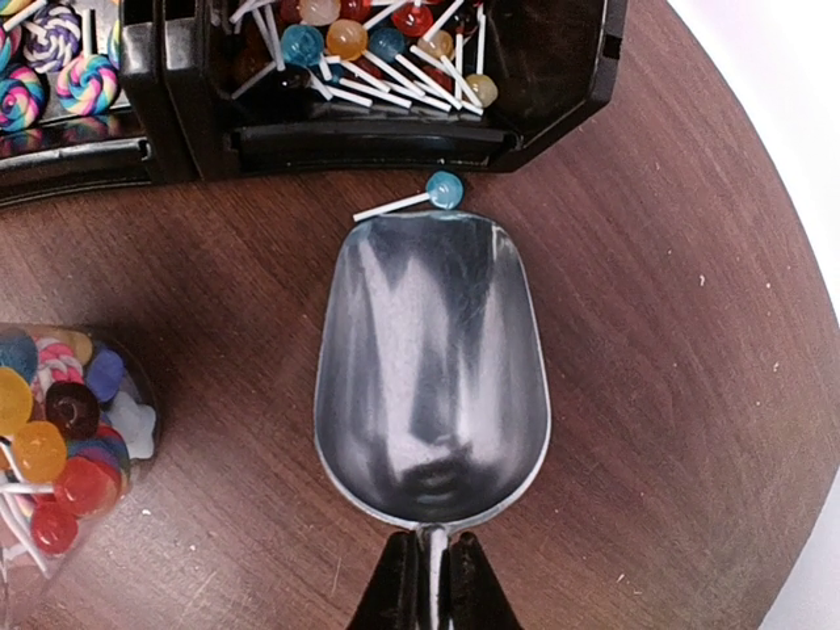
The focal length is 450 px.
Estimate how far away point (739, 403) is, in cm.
23.2
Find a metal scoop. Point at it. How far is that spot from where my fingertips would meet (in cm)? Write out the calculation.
Where the fingertips would meet: pixel (434, 550), depth ~ 9.2 cm
Metal scoop: pixel (433, 416), depth ~ 11.9 cm
Ahead = object depth - fingertip depth = 11.9 - 9.2 = 2.7 cm
Right of the fingertips ~ 0.0 cm
Down from the fingertips ~ -2.6 cm
Distance = sqrt(ahead**2 + right**2 + down**2) = sqrt(2.7**2 + 0.0**2 + (-2.6)**2) = 3.7 cm
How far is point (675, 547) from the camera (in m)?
0.211
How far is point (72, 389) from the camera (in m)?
0.083
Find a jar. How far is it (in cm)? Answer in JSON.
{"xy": [80, 425], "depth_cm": 8.2}
